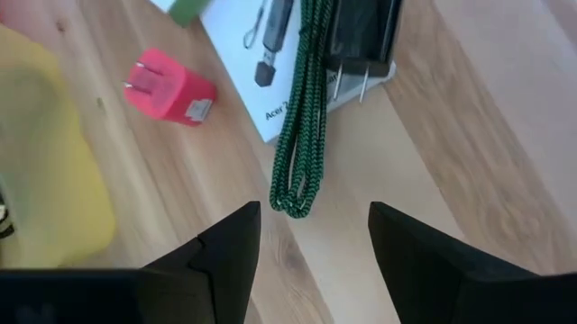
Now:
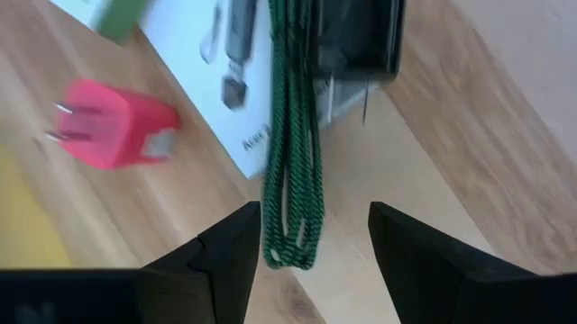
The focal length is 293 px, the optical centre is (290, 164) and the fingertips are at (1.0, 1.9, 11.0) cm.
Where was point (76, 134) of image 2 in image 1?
[141, 89]
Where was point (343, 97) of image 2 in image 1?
[348, 85]
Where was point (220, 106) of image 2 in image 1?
[252, 84]
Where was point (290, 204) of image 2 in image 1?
[296, 163]
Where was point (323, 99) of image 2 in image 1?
[332, 86]
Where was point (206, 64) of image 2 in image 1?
[247, 50]
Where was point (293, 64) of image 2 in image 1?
[313, 51]
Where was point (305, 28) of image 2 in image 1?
[325, 26]
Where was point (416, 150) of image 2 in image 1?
[404, 139]
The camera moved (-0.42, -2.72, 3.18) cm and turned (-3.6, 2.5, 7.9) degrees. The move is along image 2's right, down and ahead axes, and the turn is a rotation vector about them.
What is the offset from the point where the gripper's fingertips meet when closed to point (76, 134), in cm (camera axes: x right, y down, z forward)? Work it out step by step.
In image 1: (141, 89)
Lens distortion: small
Without the rotation = (141, 89) rotated by (3.6, -2.5, -7.9) degrees = (111, 90)
Parallax in y = 90 - 134 = -44 px
Pixels from centre = 90 - 164 = -74 px
Depth = (focal length * move down - pixels from centre * move ahead) / parallax = (293 * (-2.72) - (-74) * 3.18) / (-44) = (-796.96 - (-235.32)) / (-44) = -561.64 / (-44) = 12.8 cm
Right of the camera ≈ -9.5 cm
Down from the camera ≈ -1.3 cm
From the fingertips = (right, down, depth) - fingertips = (-9.5, -1.3, 12.8) - (1.0, 1.9, 11.0) = (-10.5, -3.2, 1.8) cm
Would the fingertips close on that exact spot? no
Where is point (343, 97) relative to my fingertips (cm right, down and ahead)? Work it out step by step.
In image 1: (348, 85)
Lens distortion: small
Without the rotation = (348, 85) rotated by (3.6, -2.5, -7.9) degrees = (323, 59)
Parallax in y = 59 - 97 = -38 px
Pixels from centre = 59 - 164 = -105 px
Depth = (focal length * move down - pixels from centre * move ahead) / parallax = (293 * (-2.72) - (-105) * 3.18) / (-38) = (-796.96 - (-333.9)) / (-38) = -463.06 / (-38) = 12.2 cm
Right of the camera = (x - centre x) * depth / focal length = (343 - 290) * 12.2 / 293 = 2.2 cm
Down from the camera = (y - centre y) * depth / focal length = (97 - 164) * 12.2 / 293 = -2.8 cm
From the fingertips = (right, down, depth) - fingertips = (2.2, -2.8, 12.2) - (1.0, 1.9, 11.0) = (1.2, -4.7, 1.2) cm
Would the fingertips close on that exact spot? no
